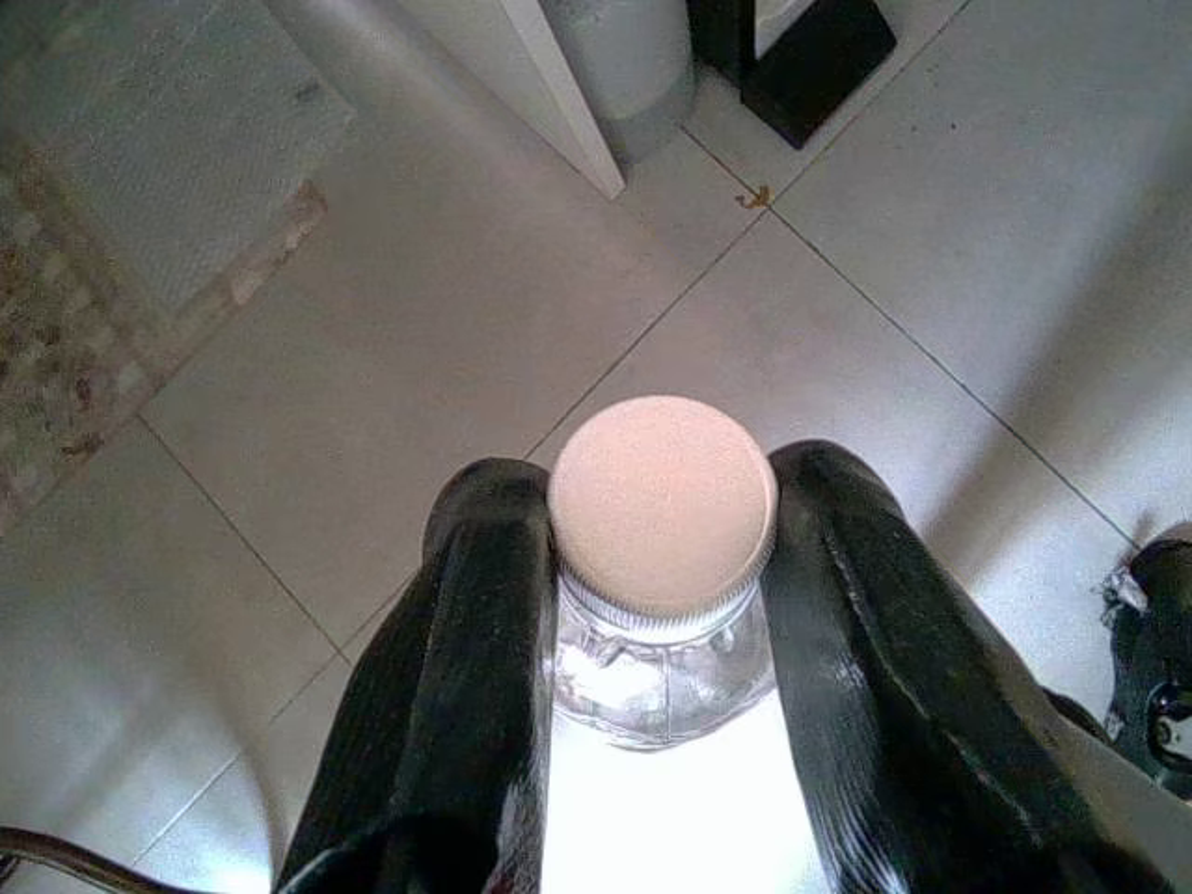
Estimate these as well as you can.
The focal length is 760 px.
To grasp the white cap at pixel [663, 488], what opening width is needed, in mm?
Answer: 25 millimeters
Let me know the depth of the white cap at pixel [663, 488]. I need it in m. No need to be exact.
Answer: It's roughly 0.09 meters from the lens.
